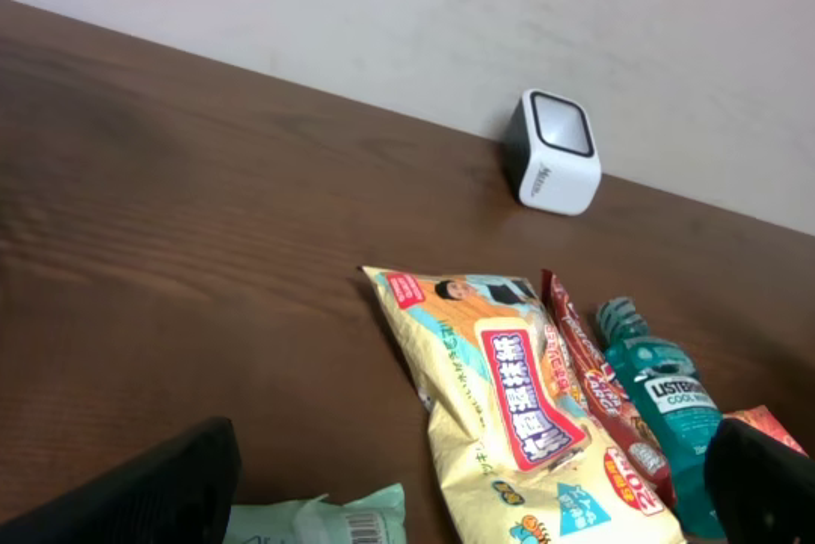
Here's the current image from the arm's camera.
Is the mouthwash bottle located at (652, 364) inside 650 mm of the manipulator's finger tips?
yes
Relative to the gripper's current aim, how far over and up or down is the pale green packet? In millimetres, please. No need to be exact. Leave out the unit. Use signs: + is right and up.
[-69, -105]
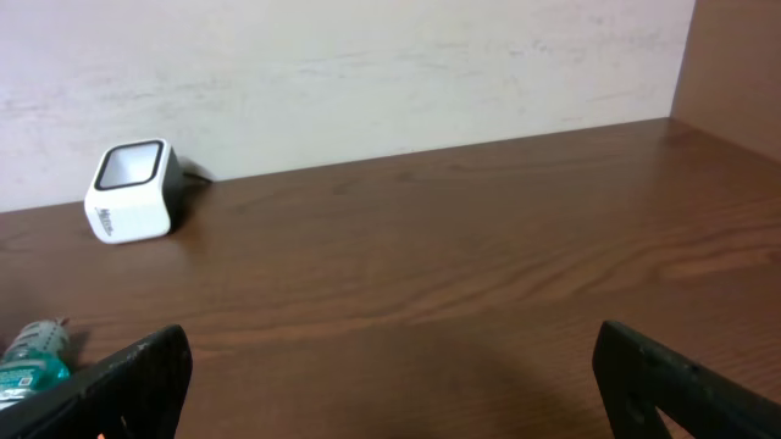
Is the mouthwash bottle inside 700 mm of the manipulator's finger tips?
yes
